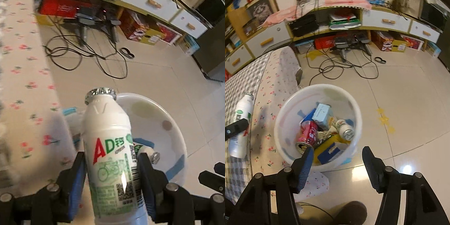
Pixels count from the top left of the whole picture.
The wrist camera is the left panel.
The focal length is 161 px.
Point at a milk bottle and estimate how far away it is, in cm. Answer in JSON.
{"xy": [113, 162], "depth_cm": 9.4}
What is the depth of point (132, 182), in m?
0.09
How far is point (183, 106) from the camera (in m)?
0.94
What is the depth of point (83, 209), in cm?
14.7
